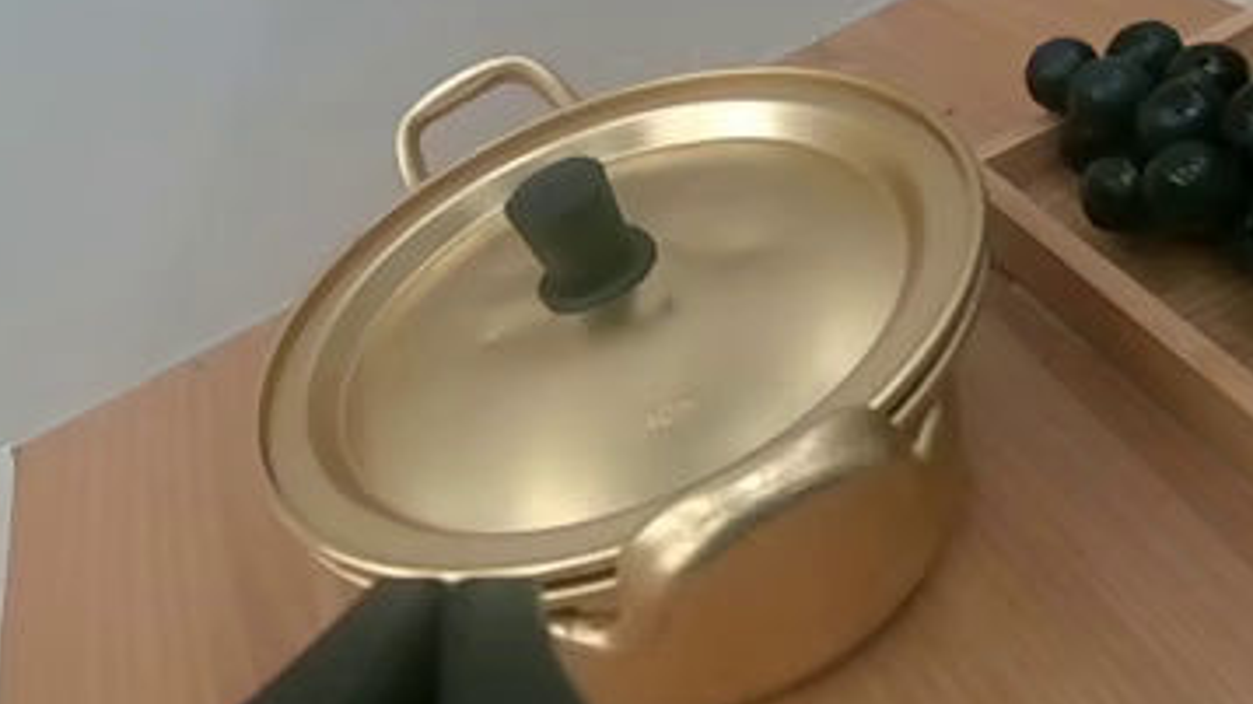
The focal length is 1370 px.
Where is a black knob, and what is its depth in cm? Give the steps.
Pixel: (568, 218)
Edge pixels: (547, 170), (611, 298)
Span in the image = sqrt((611 - 547)^2 + (298 - 170)^2) = 143 px
Real span ≈ 3.1 cm
Distance = focal length * real span / span in the image = 1370 * 3.1 / 143 = 29.7 cm
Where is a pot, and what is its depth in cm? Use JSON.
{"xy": [631, 369], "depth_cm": 27.5}
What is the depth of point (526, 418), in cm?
27.8
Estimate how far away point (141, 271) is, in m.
0.487
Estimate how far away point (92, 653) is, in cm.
39.4
